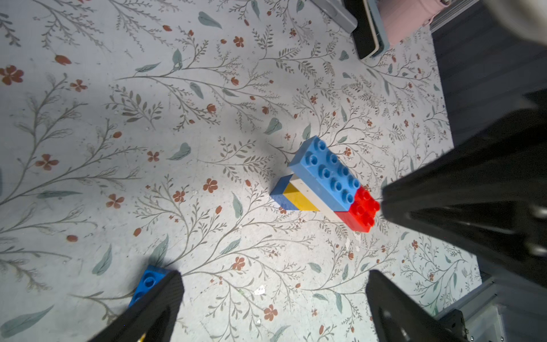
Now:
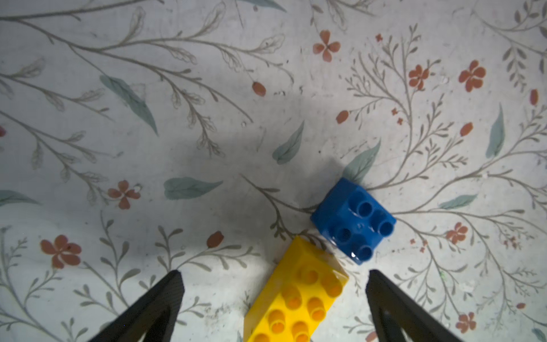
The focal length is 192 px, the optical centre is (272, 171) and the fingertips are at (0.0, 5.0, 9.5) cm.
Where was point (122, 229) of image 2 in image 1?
out of view
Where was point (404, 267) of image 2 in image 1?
[213, 299]
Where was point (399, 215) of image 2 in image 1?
[197, 269]
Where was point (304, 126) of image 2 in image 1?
[112, 247]
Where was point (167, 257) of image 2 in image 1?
out of view
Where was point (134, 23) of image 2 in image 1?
out of view
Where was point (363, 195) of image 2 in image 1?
[154, 278]
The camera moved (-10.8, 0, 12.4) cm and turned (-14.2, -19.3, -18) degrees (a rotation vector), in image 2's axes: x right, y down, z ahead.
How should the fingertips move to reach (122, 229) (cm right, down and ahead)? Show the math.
Same point in image 1: out of view, so can't triangulate
Depth ≈ 10.6 cm
Right of the camera ≈ -8.3 cm
Down from the camera ≈ 3.0 cm
Offset = (right, down, depth) - fingertips = (-8.3, 3.0, 10.6) - (0.0, 5.0, 9.5) = (-8.3, -2.0, 1.1) cm
Would the fingertips close on that exact spot? no
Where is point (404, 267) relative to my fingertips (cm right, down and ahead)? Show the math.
Same point in image 1: (213, 299)
Lens distortion: small
Corrected for the turn = (213, 299) rotated by (14.2, 19.3, 18) degrees = (258, 223)
Parallax in x = 258 - 404 = -146 px
Pixels from centre = 258 - 272 = -14 px
Depth = (focal length · move right - pixels from centre · move ahead) / parallax = (192 · (-10.8) - (-14) · 12.4) / (-146) = (-2073.6 - (-173.6)) / (-146) = -1900 / (-146) = 13.0 cm
Right of the camera ≈ 9.0 cm
Down from the camera ≈ 6.1 cm
Offset = (right, down, depth) - fingertips = (9.0, 6.1, 13.0) - (0.0, 5.0, 9.5) = (9.0, 1.1, 3.5) cm
Would the fingertips close on that exact spot? no
